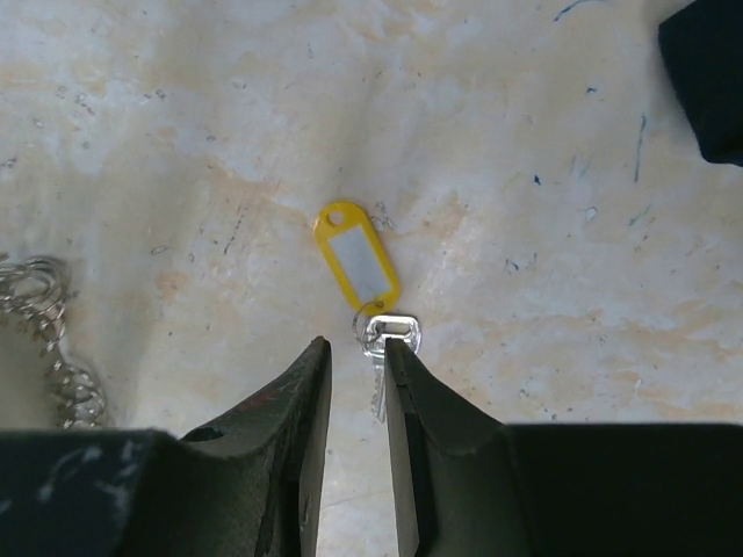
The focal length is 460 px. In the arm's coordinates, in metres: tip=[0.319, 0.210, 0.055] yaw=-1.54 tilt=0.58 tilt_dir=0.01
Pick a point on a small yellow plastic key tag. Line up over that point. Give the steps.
Small yellow plastic key tag: at (346, 238)
Where the gripper would land: (360, 303)
Gap right in the picture ≈ -0.006 m
Gap up in the picture ≈ 0.027 m
Picture right, in the arm's axes = (cos(yaw), sin(yaw)) = (cos(-1.54), sin(-1.54)) = (0.031, -1.000)
Picture up, in the arm's axes = (-sin(yaw), cos(yaw)) = (1.000, 0.031)
Move = gap right × picture right + gap up × picture up = -0.006 × (0.031, -1.000) + 0.027 × (1.000, 0.031) = (0.027, 0.007) m
New position = tip + move = (0.319, 0.210) + (0.027, 0.007) = (0.346, 0.217) m
Length of the move = √(0.027² + 0.007²) = 0.028 m
Lined up to begin with (within 0.02 m)? 0.028 ≥ 0.02, so no
